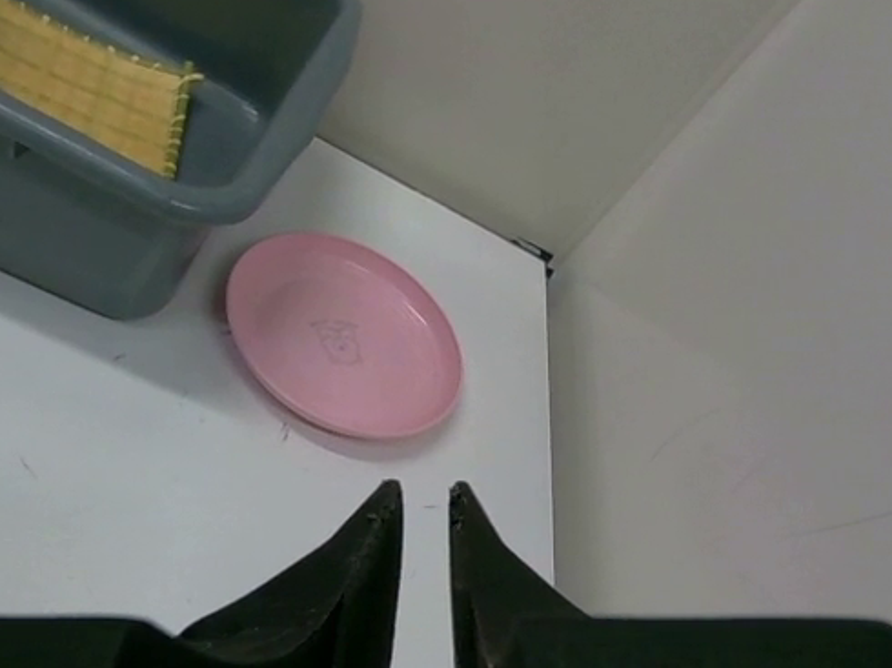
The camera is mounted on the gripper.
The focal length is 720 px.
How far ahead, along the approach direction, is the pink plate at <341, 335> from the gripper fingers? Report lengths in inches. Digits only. 13.2
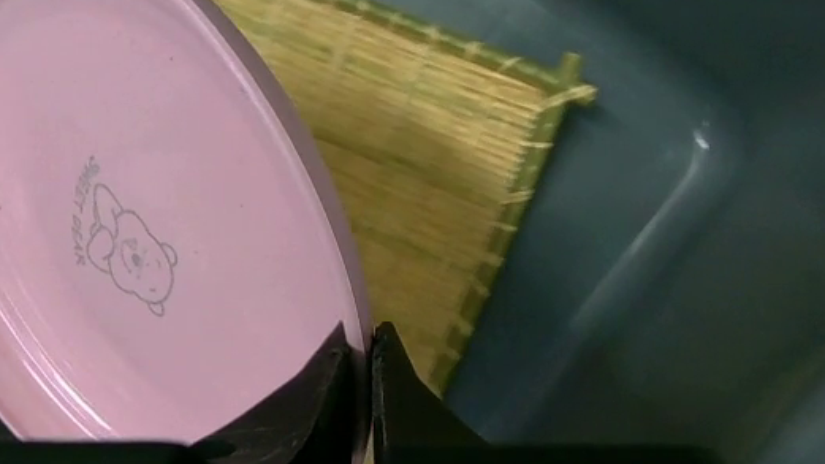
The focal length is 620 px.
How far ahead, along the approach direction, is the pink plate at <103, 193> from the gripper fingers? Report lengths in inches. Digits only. 1.6
